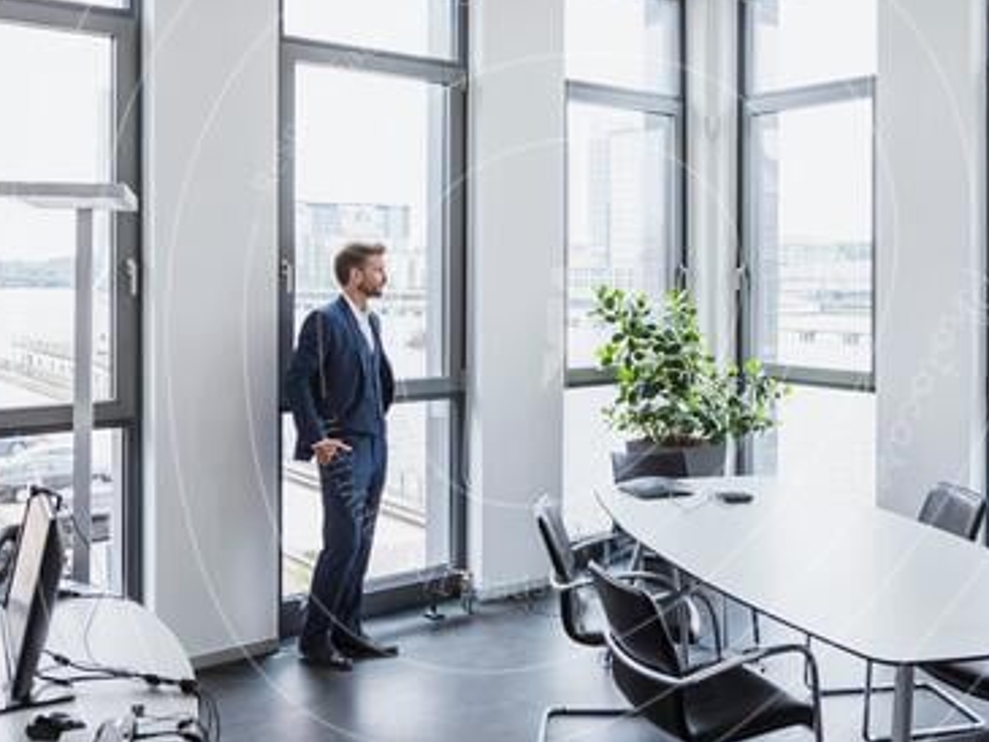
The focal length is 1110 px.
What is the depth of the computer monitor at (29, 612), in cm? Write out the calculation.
Edges: (52, 495), (8, 707)
True size ≈ 39.2 cm
Size in the image = sqrt((52 - 8)^2 + (707 - 495)^2) = 217 px
Distance from the camera = focal length * true size / size in the image = 1110 * 39.2 / 217 = 200.5 cm
